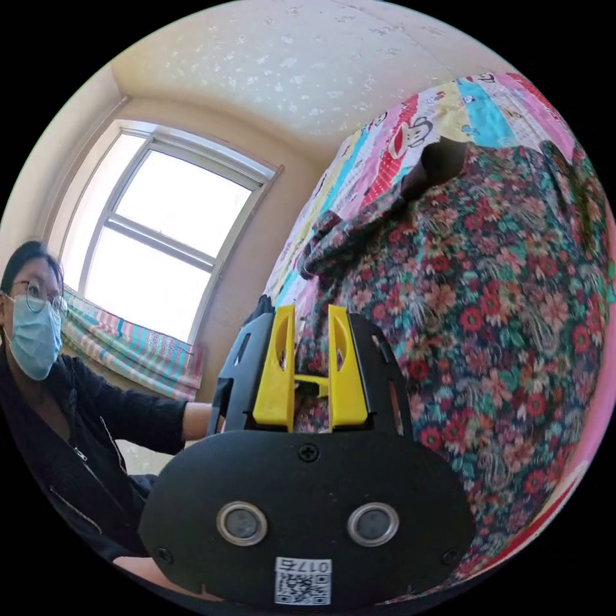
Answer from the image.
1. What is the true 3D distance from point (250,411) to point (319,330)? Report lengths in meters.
0.277 m
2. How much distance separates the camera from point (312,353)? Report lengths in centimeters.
33.0 cm
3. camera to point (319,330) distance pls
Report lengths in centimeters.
33.4 cm
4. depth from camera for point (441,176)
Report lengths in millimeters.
179 mm
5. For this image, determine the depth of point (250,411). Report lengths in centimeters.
6.1 cm
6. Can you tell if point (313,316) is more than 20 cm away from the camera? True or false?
true
